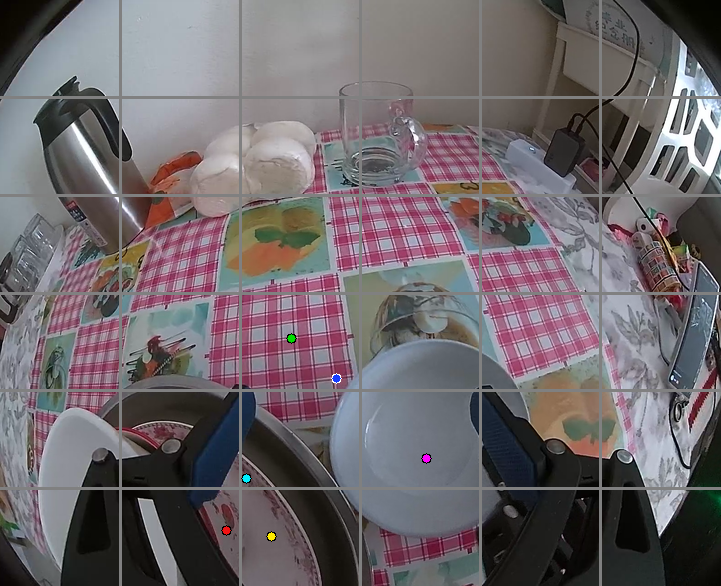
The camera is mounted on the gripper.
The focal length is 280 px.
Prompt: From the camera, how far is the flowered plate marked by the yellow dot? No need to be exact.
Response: 114 millimeters

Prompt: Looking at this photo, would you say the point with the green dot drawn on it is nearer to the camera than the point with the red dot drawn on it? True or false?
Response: false

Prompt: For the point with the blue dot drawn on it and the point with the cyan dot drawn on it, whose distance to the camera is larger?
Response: the point with the blue dot drawn on it

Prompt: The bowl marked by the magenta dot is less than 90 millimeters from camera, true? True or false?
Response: false

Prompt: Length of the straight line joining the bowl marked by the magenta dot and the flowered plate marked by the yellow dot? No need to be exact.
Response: 109 millimeters

